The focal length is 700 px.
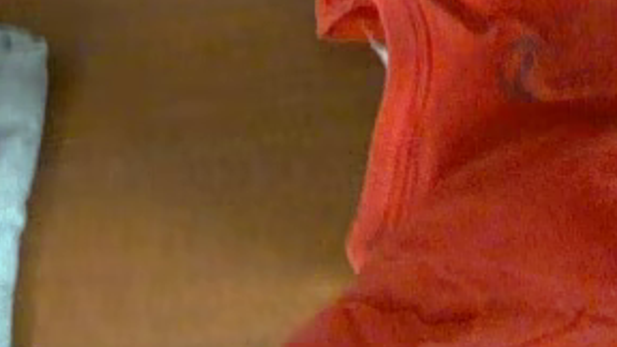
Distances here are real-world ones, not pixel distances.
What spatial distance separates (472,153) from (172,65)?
18.0 cm

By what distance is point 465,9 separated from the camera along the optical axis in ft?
1.240

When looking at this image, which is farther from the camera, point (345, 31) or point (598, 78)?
point (345, 31)

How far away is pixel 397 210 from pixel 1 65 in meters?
0.230

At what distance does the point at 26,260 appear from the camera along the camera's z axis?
0.410 meters

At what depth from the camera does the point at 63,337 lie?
0.404 metres

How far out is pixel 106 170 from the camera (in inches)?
16.25

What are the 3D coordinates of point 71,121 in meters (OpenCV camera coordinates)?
(-0.148, -0.033, 0.417)

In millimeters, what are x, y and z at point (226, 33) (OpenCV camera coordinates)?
(-50, -84, 416)

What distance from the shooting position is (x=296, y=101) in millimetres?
410

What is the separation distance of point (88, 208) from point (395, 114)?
19.1 cm

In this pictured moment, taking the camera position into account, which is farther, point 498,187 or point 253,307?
point 253,307

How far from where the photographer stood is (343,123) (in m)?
0.407

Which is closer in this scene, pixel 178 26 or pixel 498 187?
pixel 498 187

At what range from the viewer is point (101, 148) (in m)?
0.414

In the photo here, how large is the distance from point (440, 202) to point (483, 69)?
2.86 inches

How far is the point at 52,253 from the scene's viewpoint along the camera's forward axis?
1.344ft

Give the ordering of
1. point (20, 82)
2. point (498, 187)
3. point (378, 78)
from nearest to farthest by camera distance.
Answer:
point (498, 187)
point (20, 82)
point (378, 78)

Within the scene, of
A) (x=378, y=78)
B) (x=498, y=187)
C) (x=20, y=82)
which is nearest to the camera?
(x=498, y=187)

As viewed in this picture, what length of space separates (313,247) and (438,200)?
87 millimetres

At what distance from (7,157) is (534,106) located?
0.279 metres

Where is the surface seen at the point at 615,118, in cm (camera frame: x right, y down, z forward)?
(14.0, -2.5, 35.3)

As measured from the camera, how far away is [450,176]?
1.146ft
